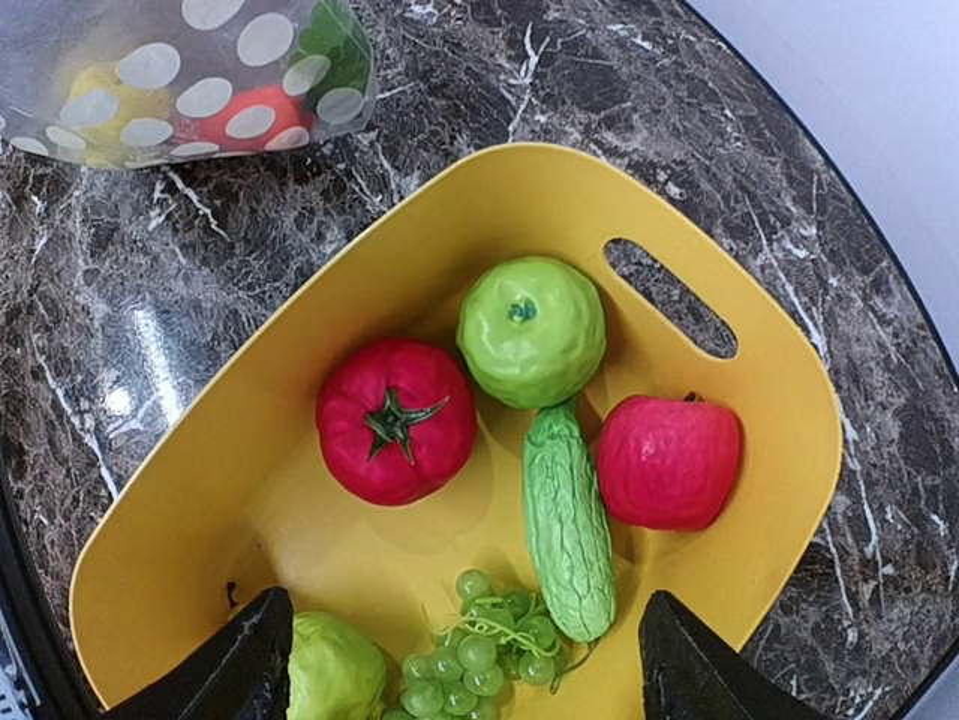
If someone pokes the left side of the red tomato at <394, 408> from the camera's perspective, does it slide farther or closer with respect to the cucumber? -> closer
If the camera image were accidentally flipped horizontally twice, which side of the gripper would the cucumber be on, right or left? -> right
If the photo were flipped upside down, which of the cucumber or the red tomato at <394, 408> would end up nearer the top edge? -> the cucumber
